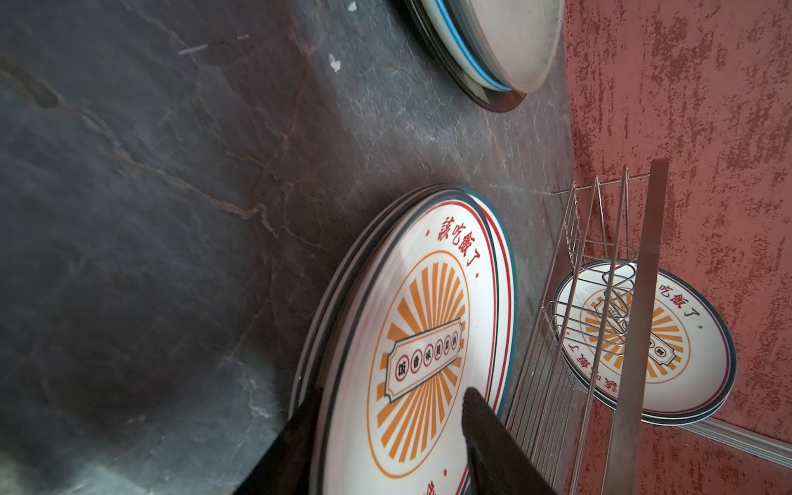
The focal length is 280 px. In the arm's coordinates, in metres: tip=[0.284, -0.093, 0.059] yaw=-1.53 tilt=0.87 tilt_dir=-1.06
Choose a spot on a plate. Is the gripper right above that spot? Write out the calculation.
Plate: pixel (691, 366)
Going straight down, the gripper lands at: (356, 385)
Offset right in the picture ≈ 0.395 m
Offset up in the picture ≈ -0.107 m (as if seen from straight overhead; perspective puts the point's pixel above the landing spot)
Picture right, in the arm's axes = (cos(yaw), sin(yaw)) = (cos(-1.53), sin(-1.53)) = (0.041, -0.999)
Picture up, in the arm's axes = (-sin(yaw), cos(yaw)) = (0.999, 0.041)
Move = offset right × picture right + offset up × picture up = 0.395 × (0.041, -0.999) + (-0.107) × (0.999, 0.041) = (-0.091, -0.399) m
Target = tip + move = (0.284, -0.093) + (-0.091, -0.399) = (0.193, -0.492) m
Distance to move = √((-0.091)² + (-0.399)²) = 0.409 m
Lined up (within 0.02 m)? 0.409 ≥ 0.02, so no
